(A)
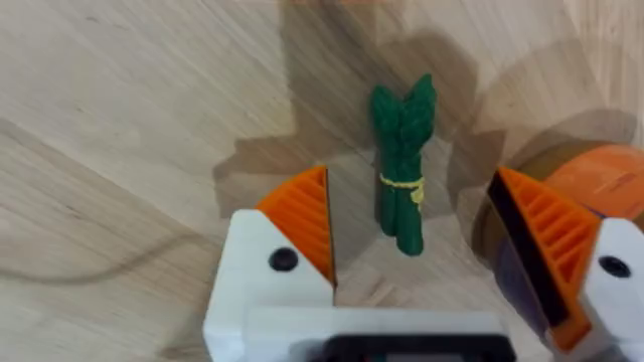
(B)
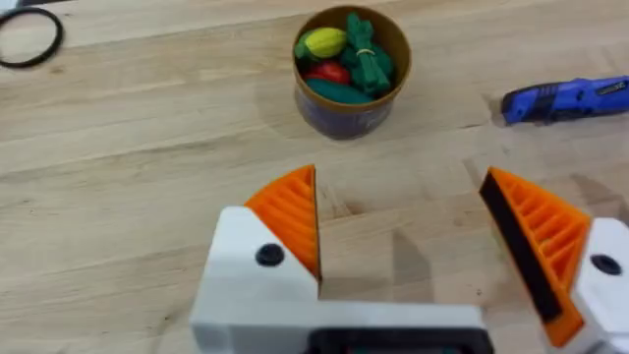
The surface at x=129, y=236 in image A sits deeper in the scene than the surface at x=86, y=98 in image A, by 3.0 cm.
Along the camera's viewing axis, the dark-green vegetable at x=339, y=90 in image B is 41.4 cm out.
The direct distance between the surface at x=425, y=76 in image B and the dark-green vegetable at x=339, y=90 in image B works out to 16.6 cm.
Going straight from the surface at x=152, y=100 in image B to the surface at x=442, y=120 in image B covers 38.9 cm.
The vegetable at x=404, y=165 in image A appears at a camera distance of 18.6 cm.
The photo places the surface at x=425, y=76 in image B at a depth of 50.8 cm.
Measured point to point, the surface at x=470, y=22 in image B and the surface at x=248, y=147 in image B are 38.4 cm apart.
